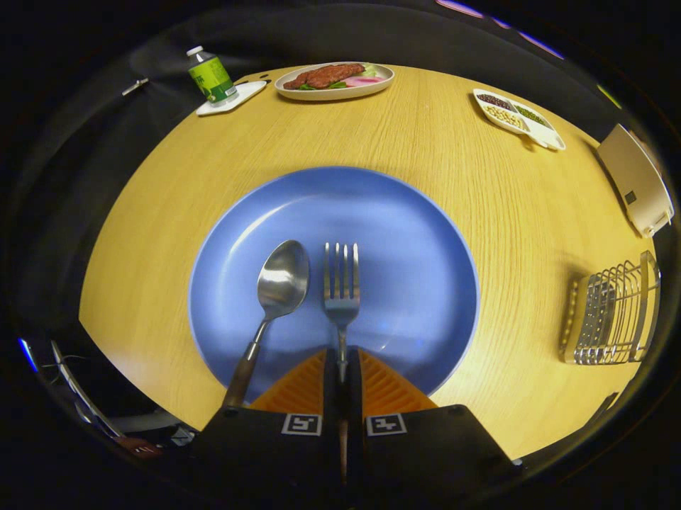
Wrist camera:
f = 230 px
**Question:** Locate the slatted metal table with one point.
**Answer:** Not found

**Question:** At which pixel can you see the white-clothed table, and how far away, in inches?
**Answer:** No white-clothed table in this image

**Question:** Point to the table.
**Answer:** (440, 134)

